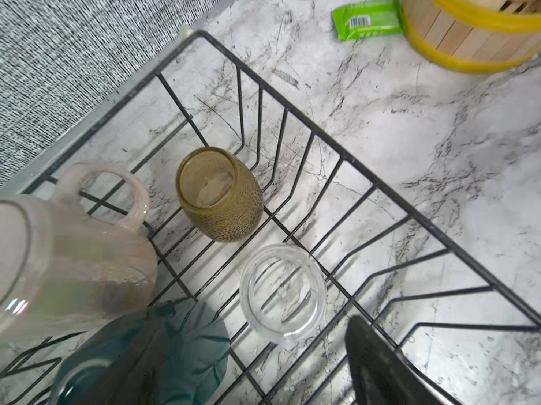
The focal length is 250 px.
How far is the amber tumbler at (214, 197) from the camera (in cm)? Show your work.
Actual span ≈ 5.4 cm
Edge pixels: (189, 218), (248, 170)
Span in pixels = √((248 − 189)² + (218 − 170)²) = 76 px
Depth = focal length × actual span ÷ span in pixels = 250 × 5.4 ÷ 76 = 17.8 cm
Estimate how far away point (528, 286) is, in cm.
21.5
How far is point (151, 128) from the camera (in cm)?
30.0
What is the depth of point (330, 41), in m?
0.298
